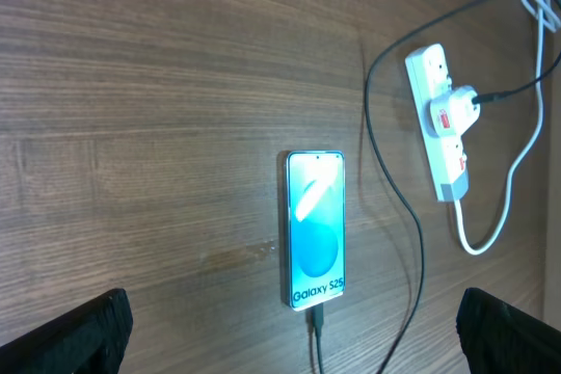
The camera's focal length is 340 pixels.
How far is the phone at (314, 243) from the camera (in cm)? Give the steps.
Physical size ≈ 14.7 cm
Endpoints: (314, 151), (315, 303)
Size in the image = √((315 − 314)² + (303 − 151)²) = 152 px
Distance from the camera = focal length × physical size ÷ size in the image = 340 × 14.7 ÷ 152 = 32.9 cm
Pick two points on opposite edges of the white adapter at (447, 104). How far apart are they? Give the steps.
Physical size ≈ 20.5 cm
Endpoints: (433, 44), (467, 190)
Size in the image = √((467 − 433)² + (190 − 44)²) = 150 px
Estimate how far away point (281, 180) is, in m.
0.31
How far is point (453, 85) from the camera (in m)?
0.49
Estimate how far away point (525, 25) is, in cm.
64.9
